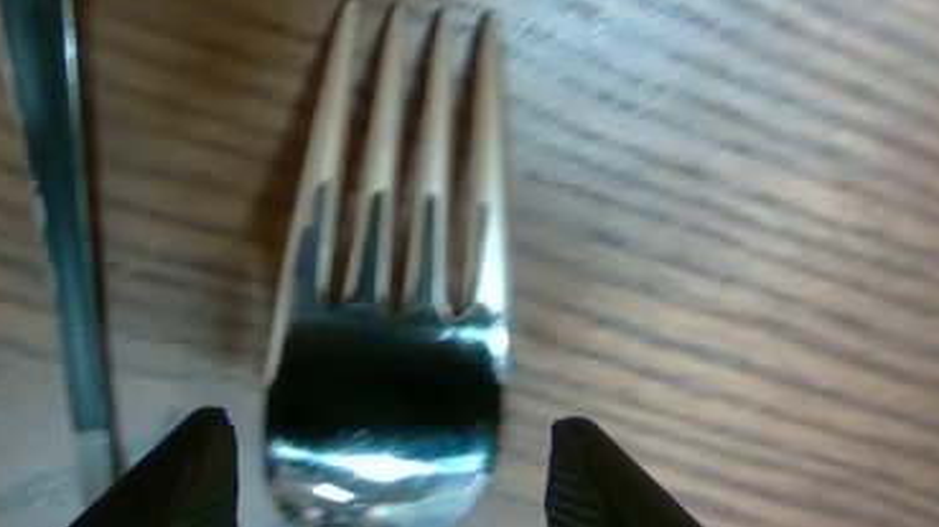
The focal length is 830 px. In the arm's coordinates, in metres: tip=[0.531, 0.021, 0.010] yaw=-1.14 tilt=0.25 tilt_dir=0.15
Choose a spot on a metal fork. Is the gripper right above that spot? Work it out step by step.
Metal fork: at (385, 375)
Spot straight below the gripper: (388, 437)
Offset right in the image ≈ 0.000 m
Offset up in the image ≈ 0.007 m
Image right, in the arm's axes = (cos(yaw), sin(yaw)) = (cos(-1.14), sin(-1.14)) = (0.418, -0.909)
Image up, in the arm's axes = (-sin(yaw), cos(yaw)) = (0.909, 0.418)
Move = offset right × image right + offset up × image up = 0.000 × (0.418, -0.909) + 0.007 × (0.909, 0.418) = (0.006, 0.003) m
New position = tip + move = (0.531, 0.021) + (0.006, 0.003) = (0.537, 0.024) m
Length of the move = √(0.006² + 0.003²) = 0.007 m
Lined up (within 0.02 m)? 0.007 < 0.02, so yes
